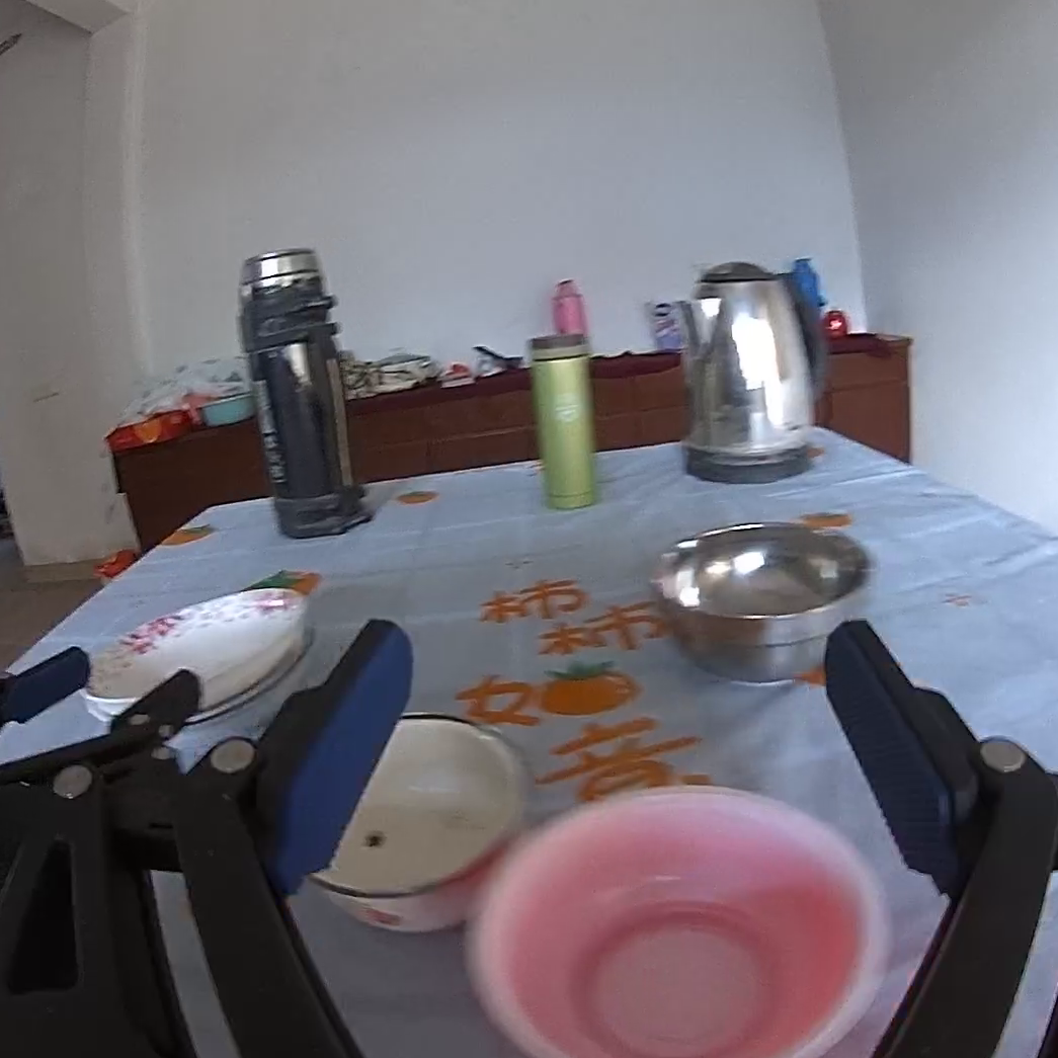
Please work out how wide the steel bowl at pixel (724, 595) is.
0.104 metres

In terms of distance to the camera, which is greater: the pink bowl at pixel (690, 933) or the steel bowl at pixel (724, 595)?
the steel bowl

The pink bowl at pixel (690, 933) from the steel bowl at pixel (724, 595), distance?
0.215 metres

